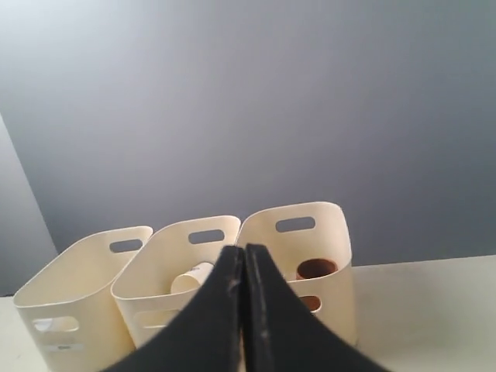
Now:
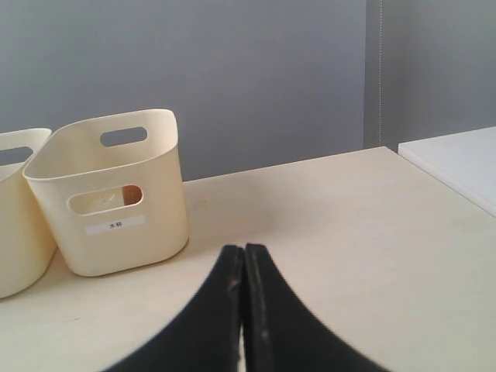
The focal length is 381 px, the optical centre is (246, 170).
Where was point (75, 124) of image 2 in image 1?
[257, 214]
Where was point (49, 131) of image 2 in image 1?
[237, 219]
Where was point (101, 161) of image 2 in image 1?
[275, 245]
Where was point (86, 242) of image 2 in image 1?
hidden
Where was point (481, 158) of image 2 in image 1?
out of view
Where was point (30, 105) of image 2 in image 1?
[215, 178]
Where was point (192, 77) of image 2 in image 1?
[352, 154]
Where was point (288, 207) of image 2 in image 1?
[461, 317]
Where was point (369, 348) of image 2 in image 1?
out of view
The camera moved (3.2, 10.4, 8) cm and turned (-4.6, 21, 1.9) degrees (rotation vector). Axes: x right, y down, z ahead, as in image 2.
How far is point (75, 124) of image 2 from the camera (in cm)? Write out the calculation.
Same point in image 1: (257, 214)
Lens distortion: small
With the camera's turn undone = (257, 214) rotated by (4.6, -21, -1.9) degrees = (114, 187)
Shift in y = 187 − 124 = 63 px
Pixels from centre = 187 − 170 = 17 px
Depth = (focal length × move down − pixels from centre × move ahead) / shift = (381 × 10.4 − 17 × 8) / 63 = (3962.4 − 136) / 63 = 3826.4 / 63 = 60.7 cm
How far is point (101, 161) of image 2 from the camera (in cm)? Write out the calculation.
Same point in image 1: (275, 245)
Lens distortion: small
With the camera's turn undone = (275, 245) rotated by (4.6, -21, -1.9) degrees = (135, 217)
Shift in y = 217 − 161 = 56 px
Pixels from centre = 217 − 170 = 47 px
Depth = (focal length × move down − pixels from centre × move ahead) / shift = (381 × 10.4 − 47 × 8) / 56 = (3962.4 − 376) / 56 = 3586.4 / 56 = 64.0 cm
